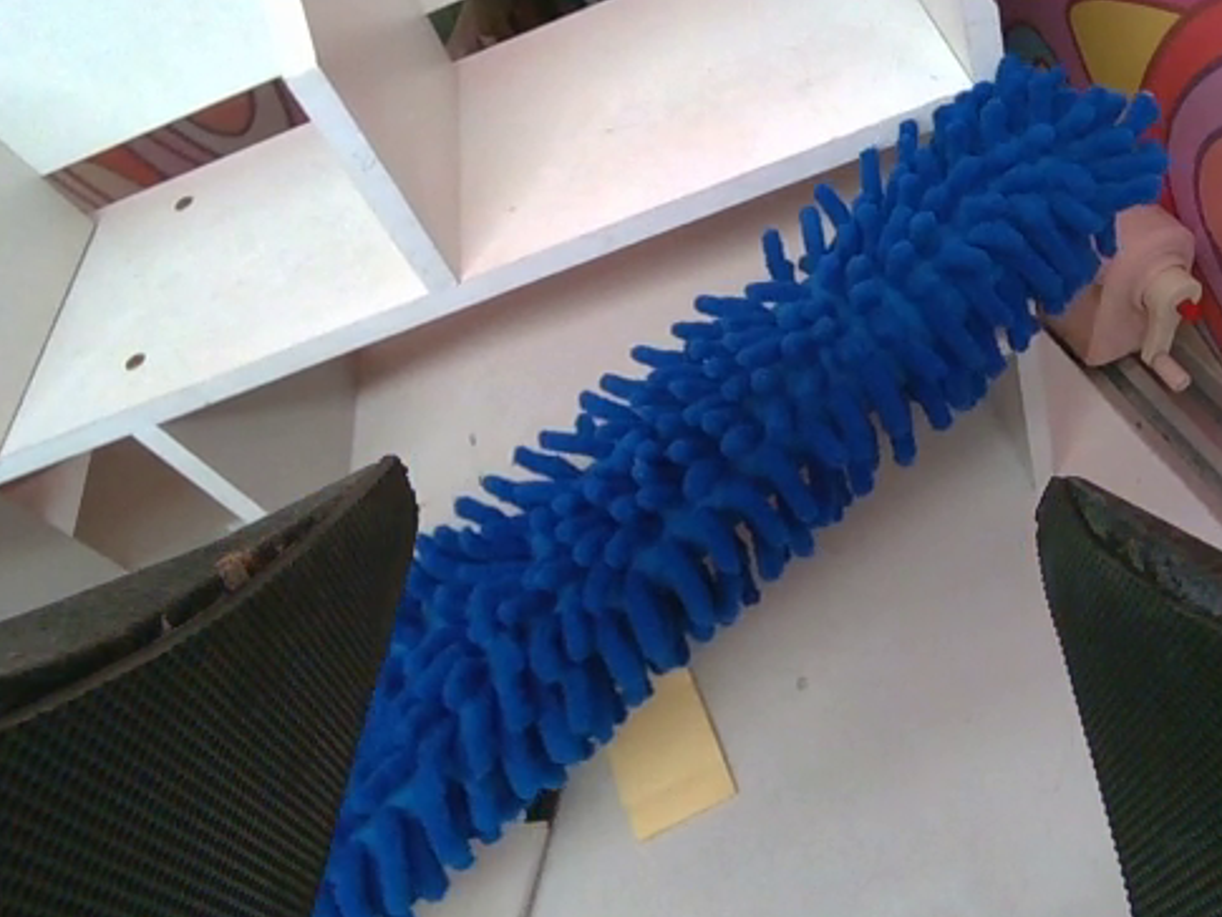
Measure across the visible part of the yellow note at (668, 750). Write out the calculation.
Real span: about 5.2 cm
Edges: (612, 773), (713, 733)
Apparent span = sqrt((713 - 612)^2 + (773 - 733)^2) = 109 px
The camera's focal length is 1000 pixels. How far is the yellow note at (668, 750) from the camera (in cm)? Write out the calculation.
Depth = focal length * real span / apparent span = 1000 * 5.2 / 109 = 47.7 cm
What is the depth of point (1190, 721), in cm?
10.1
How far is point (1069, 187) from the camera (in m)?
0.283
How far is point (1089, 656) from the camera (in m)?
0.129
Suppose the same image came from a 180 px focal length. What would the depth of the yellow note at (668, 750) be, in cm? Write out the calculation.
Depth = focal length * real span / apparent span = 180 * 5.2 / 109 = 8.6 cm
